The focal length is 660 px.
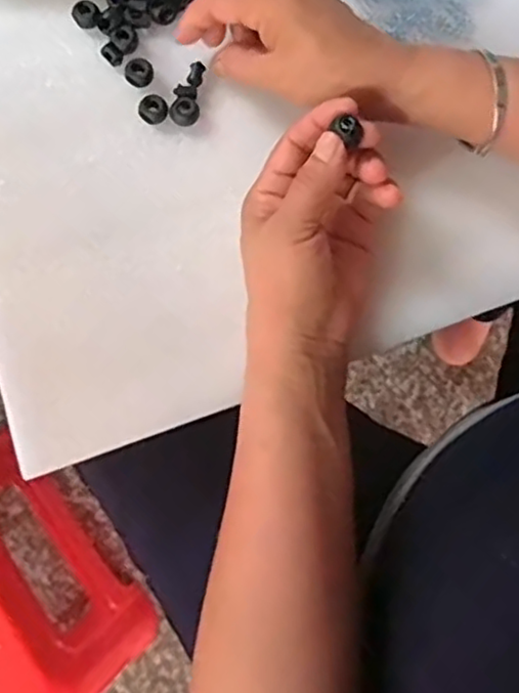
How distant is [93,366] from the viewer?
36.6 cm

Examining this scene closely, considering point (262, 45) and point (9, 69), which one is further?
point (9, 69)

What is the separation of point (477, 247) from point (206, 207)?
164mm

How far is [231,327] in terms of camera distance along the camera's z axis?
384mm

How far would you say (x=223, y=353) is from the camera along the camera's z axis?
1.252ft

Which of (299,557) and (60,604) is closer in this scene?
(299,557)

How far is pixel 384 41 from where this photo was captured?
0.33 meters

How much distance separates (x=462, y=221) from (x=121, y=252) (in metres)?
0.20

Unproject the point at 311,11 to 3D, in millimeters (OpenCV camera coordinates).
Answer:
(28, -177, 325)

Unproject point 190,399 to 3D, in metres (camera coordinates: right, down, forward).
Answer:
(-0.038, 0.027, 0.376)

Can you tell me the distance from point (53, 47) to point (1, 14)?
0.04 metres

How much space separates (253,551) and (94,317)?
14.5cm

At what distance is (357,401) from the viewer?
88.6 cm

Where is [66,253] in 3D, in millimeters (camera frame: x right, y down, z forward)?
(-110, -53, 369)

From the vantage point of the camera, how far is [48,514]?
0.74m

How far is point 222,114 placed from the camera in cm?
39.1

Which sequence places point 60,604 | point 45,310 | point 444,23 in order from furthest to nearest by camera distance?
point 60,604 > point 444,23 > point 45,310

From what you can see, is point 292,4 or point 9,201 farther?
point 9,201

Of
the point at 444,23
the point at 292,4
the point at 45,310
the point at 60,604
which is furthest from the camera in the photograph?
the point at 60,604

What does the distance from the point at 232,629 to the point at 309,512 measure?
6.0 centimetres

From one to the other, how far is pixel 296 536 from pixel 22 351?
0.17 meters

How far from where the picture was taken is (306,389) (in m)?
0.34

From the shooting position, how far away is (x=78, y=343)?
1.193 ft
